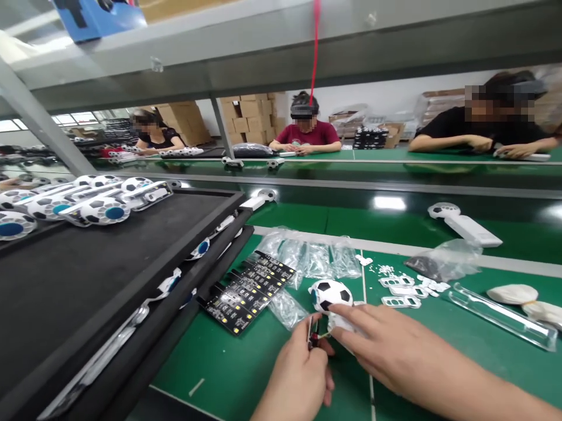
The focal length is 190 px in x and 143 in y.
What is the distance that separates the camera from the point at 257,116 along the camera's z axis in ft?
14.11

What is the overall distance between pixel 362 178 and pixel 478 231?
134.7 centimetres

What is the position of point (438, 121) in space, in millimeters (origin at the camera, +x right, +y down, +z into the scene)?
(976, -737, 1165)

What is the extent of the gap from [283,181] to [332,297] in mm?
1278

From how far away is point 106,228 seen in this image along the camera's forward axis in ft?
1.05

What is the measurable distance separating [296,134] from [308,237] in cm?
132.1

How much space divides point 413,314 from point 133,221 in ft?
1.71

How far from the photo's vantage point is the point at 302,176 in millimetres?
1662

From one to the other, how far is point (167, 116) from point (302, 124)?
5434mm

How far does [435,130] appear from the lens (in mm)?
1184

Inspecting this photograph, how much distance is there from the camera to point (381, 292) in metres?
0.34

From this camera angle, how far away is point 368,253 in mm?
420

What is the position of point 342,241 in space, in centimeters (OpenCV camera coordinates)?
(14.3, 9.6, 44.5)

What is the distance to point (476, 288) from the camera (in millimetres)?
361

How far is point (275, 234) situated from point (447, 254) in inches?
13.74

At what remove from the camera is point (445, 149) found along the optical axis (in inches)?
45.36

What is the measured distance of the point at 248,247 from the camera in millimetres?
461

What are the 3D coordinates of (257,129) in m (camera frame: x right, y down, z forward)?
(-0.570, -2.605, 4.355)
